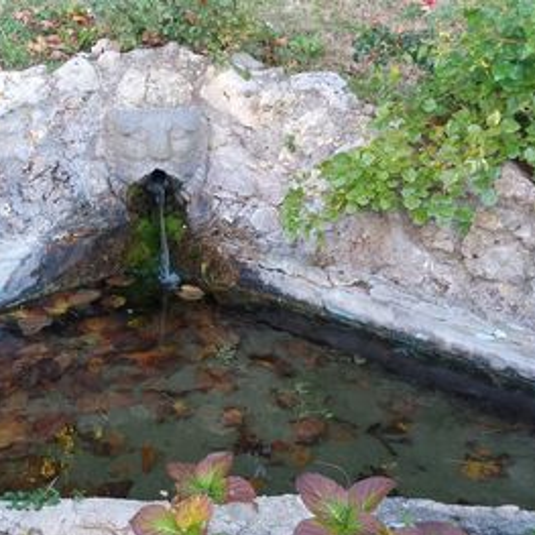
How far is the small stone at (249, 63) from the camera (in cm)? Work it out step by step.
Opposite edges: (233, 53), (260, 70)
Physical size ≈ 15.9 cm
Size in pixels = √((260 - 233)² + (70 - 53)²) = 32 px
Focal length ≈ 980 px
Distance = focal length · physical size / size in pixels = 980 · 15.9 / 32 = 486.9 cm
